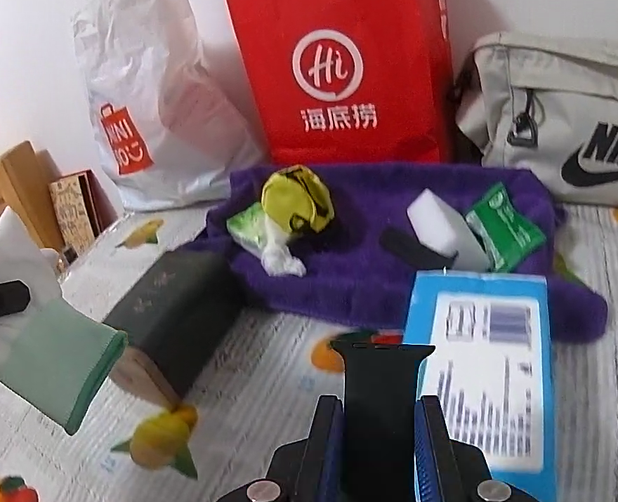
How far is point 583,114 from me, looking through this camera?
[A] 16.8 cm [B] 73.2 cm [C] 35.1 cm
C
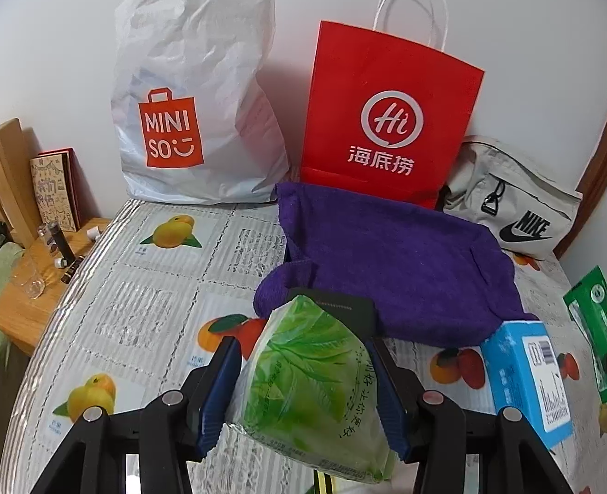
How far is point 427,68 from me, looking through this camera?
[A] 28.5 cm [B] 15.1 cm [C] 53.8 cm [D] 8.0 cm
A
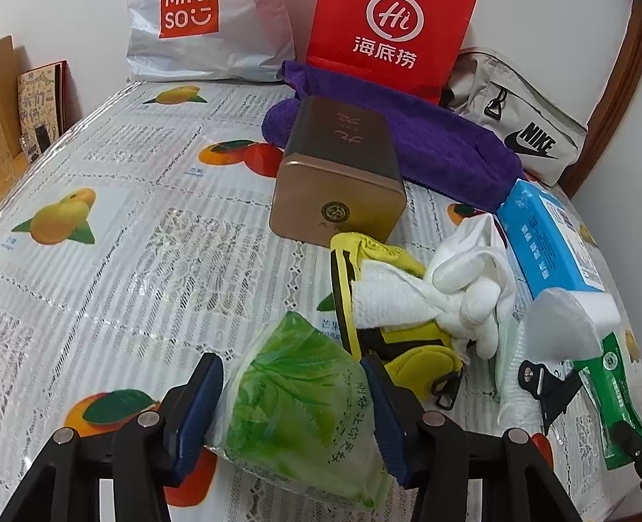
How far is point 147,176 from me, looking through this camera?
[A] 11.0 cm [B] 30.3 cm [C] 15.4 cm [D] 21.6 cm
D
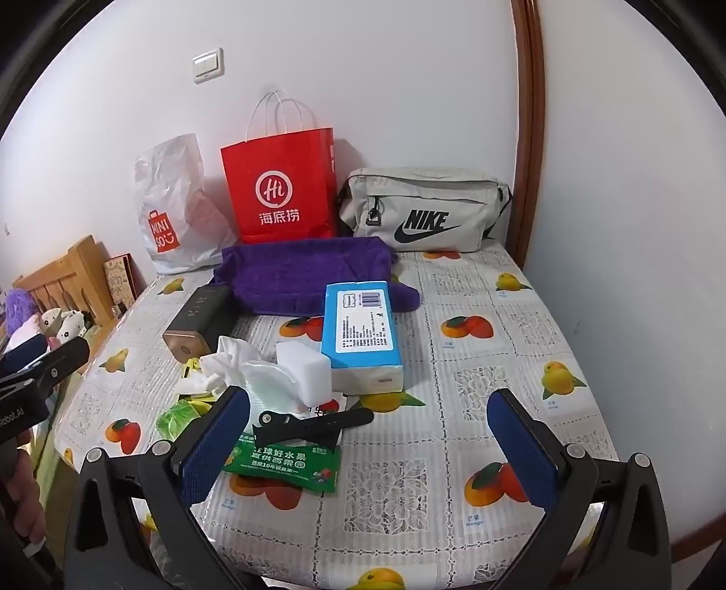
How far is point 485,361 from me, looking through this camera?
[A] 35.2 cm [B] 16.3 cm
A
